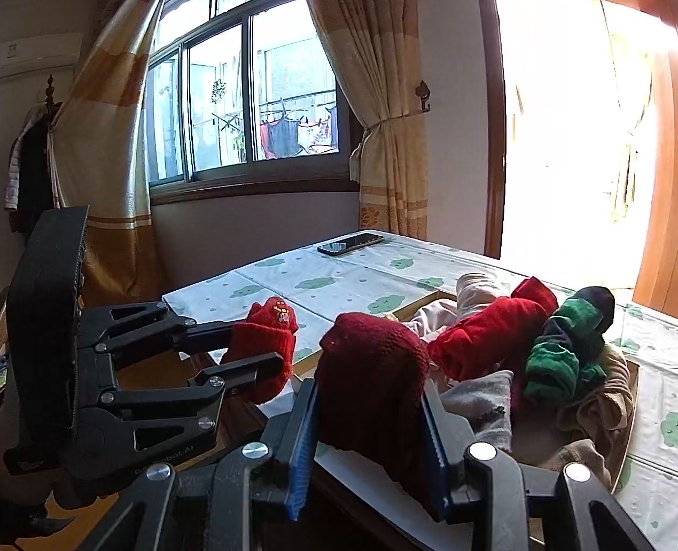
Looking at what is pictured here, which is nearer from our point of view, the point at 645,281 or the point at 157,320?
the point at 157,320

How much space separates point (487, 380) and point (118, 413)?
0.851 ft

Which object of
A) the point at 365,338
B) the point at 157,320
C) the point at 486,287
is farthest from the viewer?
the point at 486,287

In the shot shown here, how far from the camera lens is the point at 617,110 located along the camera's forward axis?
5.291 feet

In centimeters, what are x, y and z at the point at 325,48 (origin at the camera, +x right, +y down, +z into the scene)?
(-7.3, -91.3, 109.8)

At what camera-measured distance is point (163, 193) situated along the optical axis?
1.880 meters

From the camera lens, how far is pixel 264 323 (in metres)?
0.214

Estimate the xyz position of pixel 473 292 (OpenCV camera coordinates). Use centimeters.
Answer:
(15.6, 1.8, 36.3)

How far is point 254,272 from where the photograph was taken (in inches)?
27.02

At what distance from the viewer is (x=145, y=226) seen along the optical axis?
5.980ft

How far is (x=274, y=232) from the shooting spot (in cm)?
157.0

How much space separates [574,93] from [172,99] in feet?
9.338

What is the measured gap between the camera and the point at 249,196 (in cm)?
157.3

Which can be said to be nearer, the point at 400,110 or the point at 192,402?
the point at 192,402

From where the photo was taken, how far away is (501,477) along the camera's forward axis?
0.058 metres

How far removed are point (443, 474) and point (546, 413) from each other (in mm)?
266

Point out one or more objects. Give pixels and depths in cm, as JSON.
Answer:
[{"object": "dark maroon knitted roll", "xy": [372, 379], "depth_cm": 11.1}]

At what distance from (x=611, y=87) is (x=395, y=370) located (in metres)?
2.913
